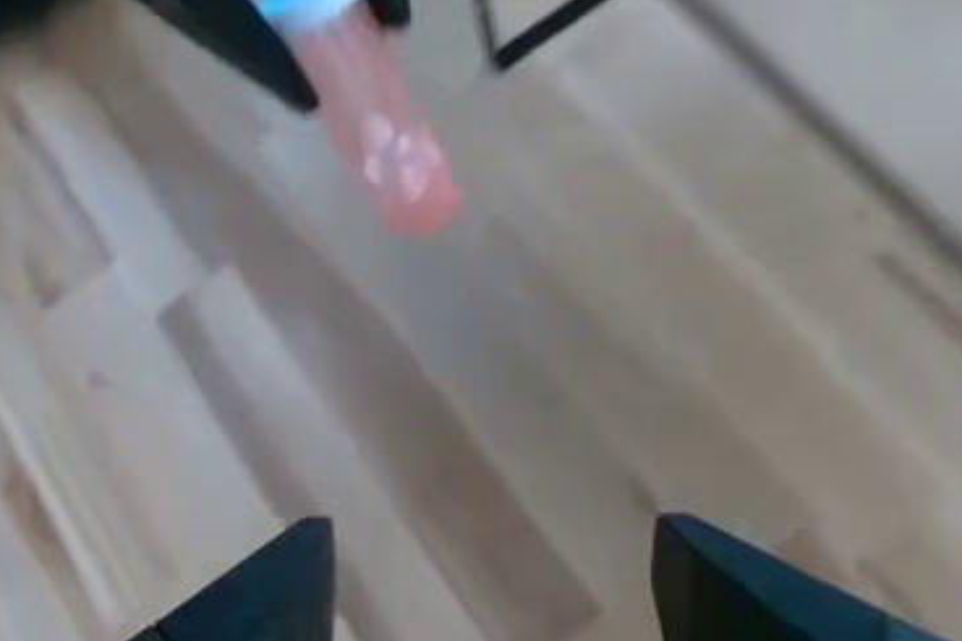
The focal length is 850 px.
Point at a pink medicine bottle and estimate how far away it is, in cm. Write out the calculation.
Pixel: (315, 9)
Edge pixels: (326, 125), (405, 83)
Apparent span = sqrt((405 - 326)**2 + (125 - 83)**2) = 89 px
True span ~ 2.2 cm
Depth = focal length * true span / apparent span = 850 * 2.2 / 89 = 21.0 cm
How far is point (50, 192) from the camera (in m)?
0.433
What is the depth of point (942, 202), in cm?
20.4
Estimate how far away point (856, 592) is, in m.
0.321
